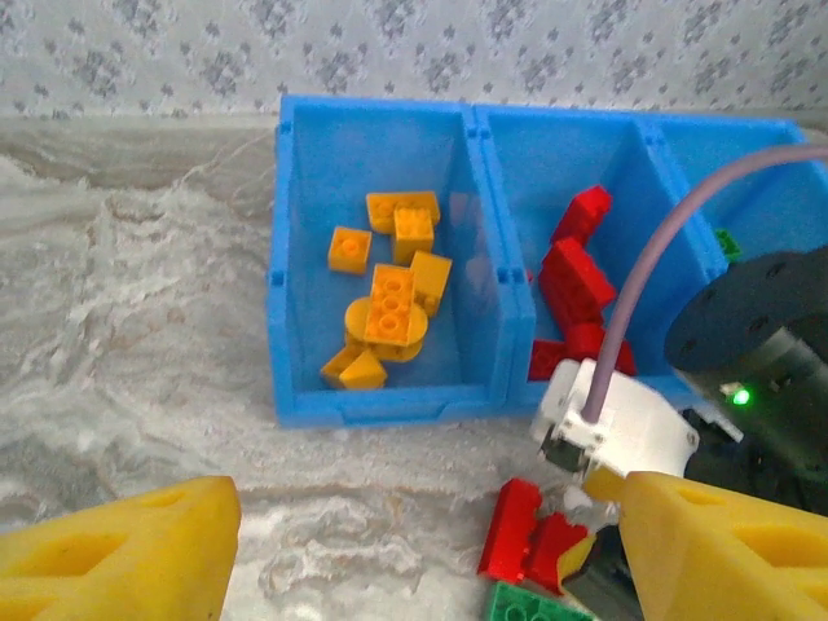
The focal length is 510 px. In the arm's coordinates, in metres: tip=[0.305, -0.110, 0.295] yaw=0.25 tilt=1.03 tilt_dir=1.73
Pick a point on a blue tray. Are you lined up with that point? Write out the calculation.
Blue tray: pixel (388, 404)
Spot straight below the gripper: (366, 601)
Offset right in the image ≈ 0.006 m
Offset up in the image ≈ 0.110 m
Image right, in the arm's axes = (cos(yaw), sin(yaw)) = (cos(0.25), sin(0.25)) = (0.969, 0.247)
Image up, in the arm's axes = (-sin(yaw), cos(yaw)) = (-0.247, 0.969)
Move = offset right × image right + offset up × image up = 0.006 × (0.969, 0.247) + 0.110 × (-0.247, 0.969) = (-0.021, 0.108) m
Target = tip + move = (0.305, -0.110) + (-0.021, 0.108) = (0.284, -0.002) m
Length of the move = √((-0.021)² + 0.108²) = 0.110 m
Lined up (within 0.02 m)? 0.110 ≥ 0.02, so no
